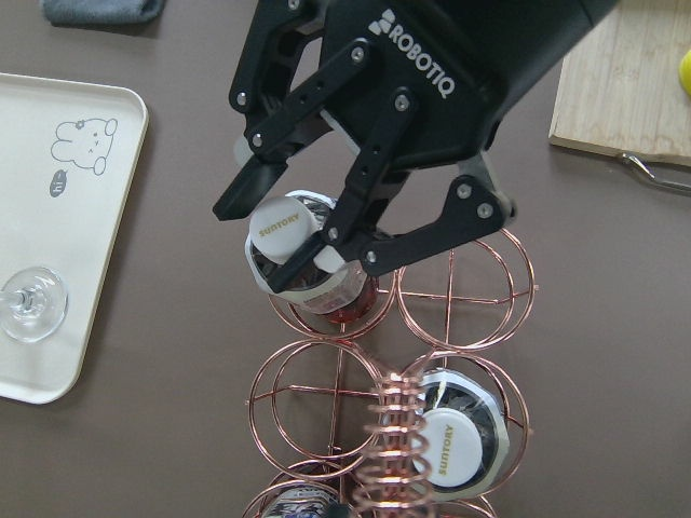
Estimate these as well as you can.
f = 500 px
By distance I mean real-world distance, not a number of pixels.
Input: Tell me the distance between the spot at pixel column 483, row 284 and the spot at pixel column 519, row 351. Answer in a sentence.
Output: As the crow flies, the spot at pixel column 483, row 284 to the spot at pixel column 519, row 351 is 6.3 centimetres.
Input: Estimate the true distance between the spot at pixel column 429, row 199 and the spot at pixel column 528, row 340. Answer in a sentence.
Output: In the real scene, the spot at pixel column 429, row 199 and the spot at pixel column 528, row 340 are separated by 14.9 centimetres, point to point.
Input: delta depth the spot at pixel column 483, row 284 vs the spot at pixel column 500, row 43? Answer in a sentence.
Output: Along the optical axis, the spot at pixel column 483, row 284 is offset behind the spot at pixel column 500, row 43 by 27.7 centimetres.
